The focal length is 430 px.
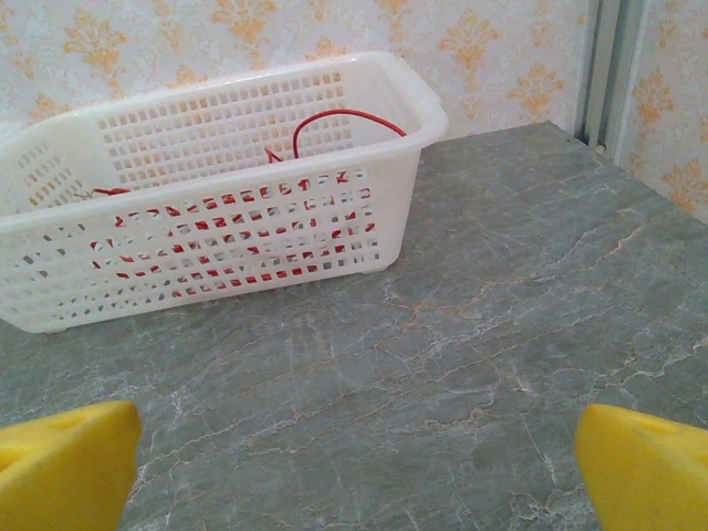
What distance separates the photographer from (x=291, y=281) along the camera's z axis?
0.978 feet

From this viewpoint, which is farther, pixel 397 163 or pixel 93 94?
pixel 93 94

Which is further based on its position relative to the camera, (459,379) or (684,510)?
(459,379)

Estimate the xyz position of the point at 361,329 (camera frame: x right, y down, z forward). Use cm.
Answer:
(0.2, 4.1, 26.6)

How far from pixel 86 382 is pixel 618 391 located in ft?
0.985

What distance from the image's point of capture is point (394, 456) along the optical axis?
0.646 ft

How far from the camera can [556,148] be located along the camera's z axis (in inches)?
16.72

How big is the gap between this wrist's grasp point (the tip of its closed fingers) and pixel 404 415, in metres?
0.128

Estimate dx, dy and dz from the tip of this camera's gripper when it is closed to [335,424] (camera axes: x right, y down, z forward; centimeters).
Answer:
(-1.2, 4.6, 12.2)

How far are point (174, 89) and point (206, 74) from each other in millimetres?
35

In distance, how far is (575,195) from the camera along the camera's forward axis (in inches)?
13.71

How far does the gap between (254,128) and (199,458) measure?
331 millimetres

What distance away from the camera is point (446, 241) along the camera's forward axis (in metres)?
0.326

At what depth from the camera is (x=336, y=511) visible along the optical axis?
181 millimetres

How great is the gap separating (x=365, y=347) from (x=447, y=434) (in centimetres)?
7.1

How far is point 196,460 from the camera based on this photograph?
0.211 metres

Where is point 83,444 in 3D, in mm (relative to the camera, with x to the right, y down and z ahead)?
(-48, 32, 75)

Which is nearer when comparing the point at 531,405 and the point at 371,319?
the point at 531,405

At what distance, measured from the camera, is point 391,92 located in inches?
13.49

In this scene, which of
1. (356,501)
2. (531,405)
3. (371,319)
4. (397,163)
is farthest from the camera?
(371,319)

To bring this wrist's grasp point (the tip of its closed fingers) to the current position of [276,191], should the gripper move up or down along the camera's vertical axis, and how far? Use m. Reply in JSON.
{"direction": "up", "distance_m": 0.072}

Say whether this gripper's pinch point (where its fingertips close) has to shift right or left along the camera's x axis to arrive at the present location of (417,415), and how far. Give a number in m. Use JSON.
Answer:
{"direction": "right", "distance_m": 0.029}

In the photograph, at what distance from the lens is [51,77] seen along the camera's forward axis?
418 millimetres

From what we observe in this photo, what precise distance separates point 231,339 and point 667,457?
0.248 metres

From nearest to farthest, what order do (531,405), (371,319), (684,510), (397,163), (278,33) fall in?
1. (684,510)
2. (531,405)
3. (397,163)
4. (371,319)
5. (278,33)

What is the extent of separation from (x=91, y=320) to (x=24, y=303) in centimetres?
4.0

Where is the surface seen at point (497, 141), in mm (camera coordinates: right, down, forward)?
(148, -129, 460)
